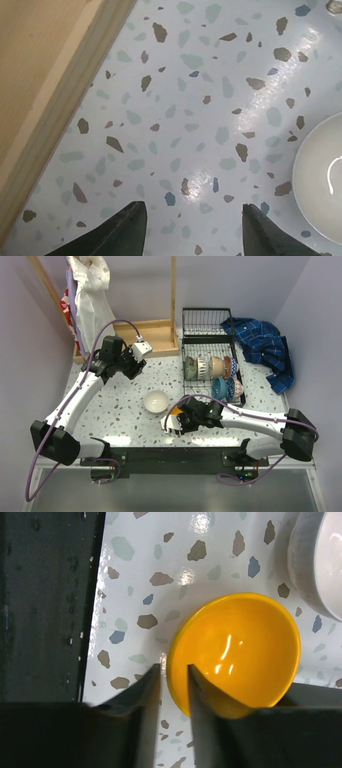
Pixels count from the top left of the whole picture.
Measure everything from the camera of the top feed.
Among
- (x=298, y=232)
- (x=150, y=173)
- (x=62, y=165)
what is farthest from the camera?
(x=62, y=165)

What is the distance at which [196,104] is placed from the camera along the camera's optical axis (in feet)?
1.183

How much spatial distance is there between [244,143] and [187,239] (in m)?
0.124

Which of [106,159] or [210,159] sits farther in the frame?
[106,159]

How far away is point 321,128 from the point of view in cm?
29.3

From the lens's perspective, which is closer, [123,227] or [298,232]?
[123,227]

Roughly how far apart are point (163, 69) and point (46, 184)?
7.80 inches

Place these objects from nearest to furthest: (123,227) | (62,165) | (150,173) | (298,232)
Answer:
(123,227) → (298,232) → (150,173) → (62,165)

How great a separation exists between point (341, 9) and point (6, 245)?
47.3cm

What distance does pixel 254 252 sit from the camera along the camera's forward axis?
0.344 ft

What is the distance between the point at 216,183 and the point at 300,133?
4.08 inches

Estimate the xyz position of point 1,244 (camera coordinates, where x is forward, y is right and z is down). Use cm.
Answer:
(41.7, -20.9, 14.5)

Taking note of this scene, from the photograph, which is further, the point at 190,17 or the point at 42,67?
the point at 42,67

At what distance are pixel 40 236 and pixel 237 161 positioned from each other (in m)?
0.256

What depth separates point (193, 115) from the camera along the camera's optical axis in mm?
360

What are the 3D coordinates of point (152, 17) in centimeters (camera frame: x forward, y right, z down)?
(38.4, -2.0, -12.5)

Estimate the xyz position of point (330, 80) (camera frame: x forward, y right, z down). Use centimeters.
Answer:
(32.1, 16.3, -4.9)

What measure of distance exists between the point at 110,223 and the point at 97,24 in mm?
286

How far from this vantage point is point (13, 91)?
42.5 centimetres

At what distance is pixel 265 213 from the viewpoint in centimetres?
32.9

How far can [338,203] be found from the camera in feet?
1.009

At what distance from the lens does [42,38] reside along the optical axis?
0.419 m

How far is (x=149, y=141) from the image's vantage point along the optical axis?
373 mm
